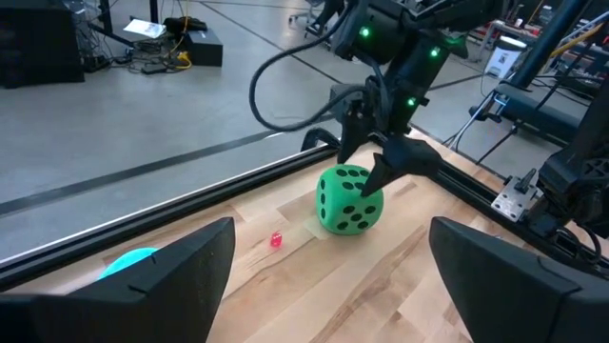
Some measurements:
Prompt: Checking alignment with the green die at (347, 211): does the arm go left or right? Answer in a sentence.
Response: The green die at (347, 211) is positioned to the gripper's right.

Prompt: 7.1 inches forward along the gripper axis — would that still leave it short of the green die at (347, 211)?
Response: yes

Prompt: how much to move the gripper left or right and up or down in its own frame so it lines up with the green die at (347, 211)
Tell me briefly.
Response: Move the gripper 1.8 inches right and 5.5 inches down.

